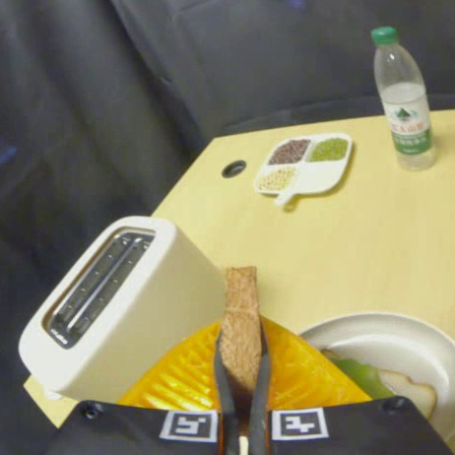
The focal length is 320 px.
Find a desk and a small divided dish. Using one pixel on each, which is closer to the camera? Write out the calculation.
Desk: at (452, 255), depth ≈ 30.4 cm
Small divided dish: at (302, 167), depth ≈ 52.7 cm
Comparison: 30.4 < 52.7
Closer: desk
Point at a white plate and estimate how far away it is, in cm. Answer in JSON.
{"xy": [406, 340], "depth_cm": 24.1}
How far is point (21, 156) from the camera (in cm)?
61.9
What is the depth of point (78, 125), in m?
0.714
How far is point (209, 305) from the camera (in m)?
0.304
